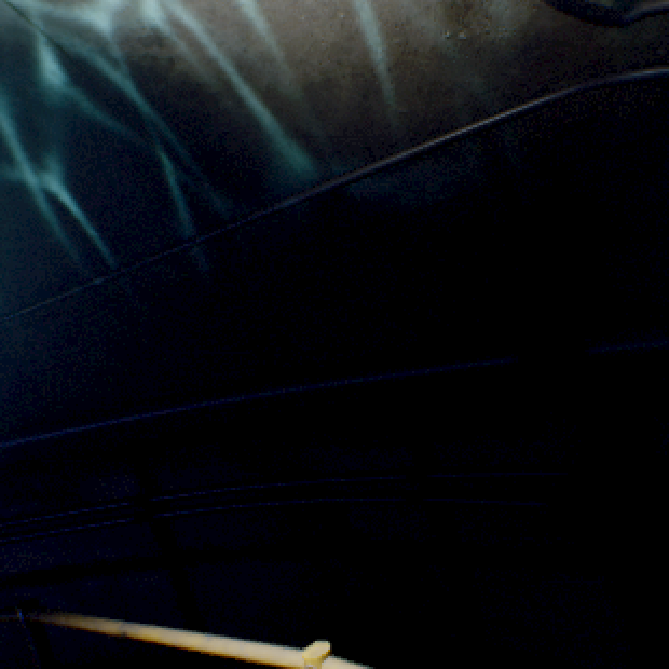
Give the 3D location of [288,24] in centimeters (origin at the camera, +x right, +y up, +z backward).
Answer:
(-15, 106, -241)

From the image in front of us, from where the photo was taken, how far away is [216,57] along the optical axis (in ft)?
8.61

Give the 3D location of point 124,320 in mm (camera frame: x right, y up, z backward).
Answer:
(-1070, 73, -3682)

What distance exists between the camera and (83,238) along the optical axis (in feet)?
11.6

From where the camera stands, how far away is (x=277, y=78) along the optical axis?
259cm

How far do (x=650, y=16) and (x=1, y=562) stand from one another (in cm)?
449

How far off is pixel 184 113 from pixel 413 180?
1.01m

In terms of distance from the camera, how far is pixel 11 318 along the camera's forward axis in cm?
386

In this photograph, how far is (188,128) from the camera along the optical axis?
294cm

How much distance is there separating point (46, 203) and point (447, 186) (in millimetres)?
2026

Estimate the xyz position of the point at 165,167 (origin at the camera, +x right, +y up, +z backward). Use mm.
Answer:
(-740, 746, -3166)

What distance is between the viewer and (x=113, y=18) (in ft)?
8.68

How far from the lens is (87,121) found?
10.2ft

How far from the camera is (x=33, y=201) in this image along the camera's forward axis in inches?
136

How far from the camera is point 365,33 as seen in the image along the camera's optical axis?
7.59 feet
